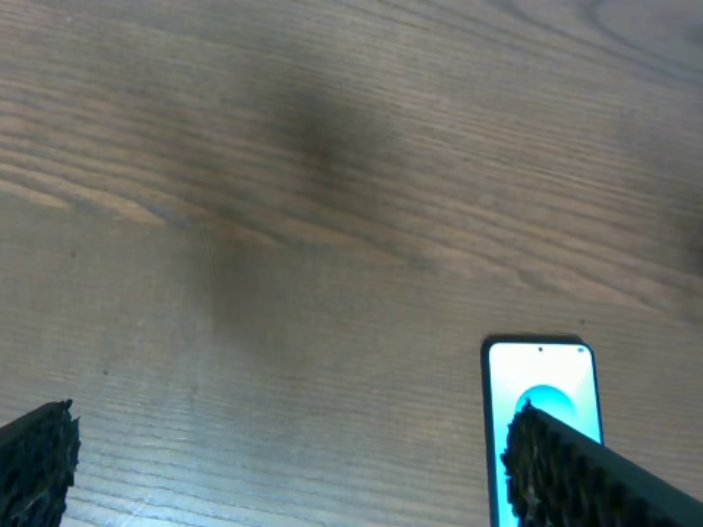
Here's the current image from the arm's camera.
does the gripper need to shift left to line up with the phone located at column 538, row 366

No.

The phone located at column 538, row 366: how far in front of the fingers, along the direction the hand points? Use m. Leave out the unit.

0.175

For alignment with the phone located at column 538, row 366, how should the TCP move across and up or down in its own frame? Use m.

0.157 right, 0.122 down

